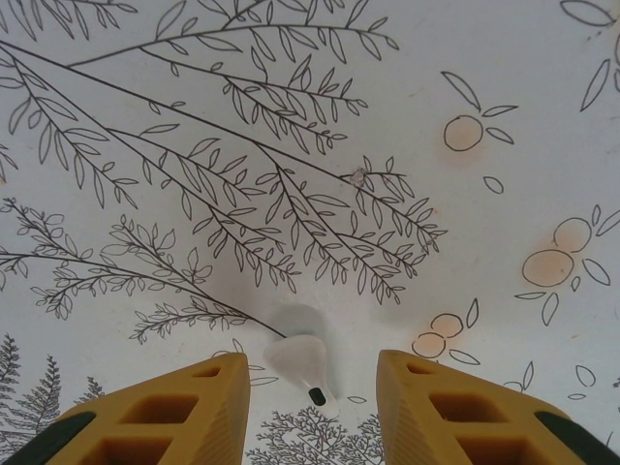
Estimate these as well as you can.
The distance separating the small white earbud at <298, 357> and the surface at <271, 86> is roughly 7.3 cm.
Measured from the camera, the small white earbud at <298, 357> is 10.9 cm away.
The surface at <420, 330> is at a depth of 10.6 cm.
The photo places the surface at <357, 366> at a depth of 11.1 cm.
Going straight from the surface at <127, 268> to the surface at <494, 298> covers 9.7 cm.
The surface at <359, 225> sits 9.3 cm from the camera.
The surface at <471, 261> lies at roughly 9.7 cm from the camera.
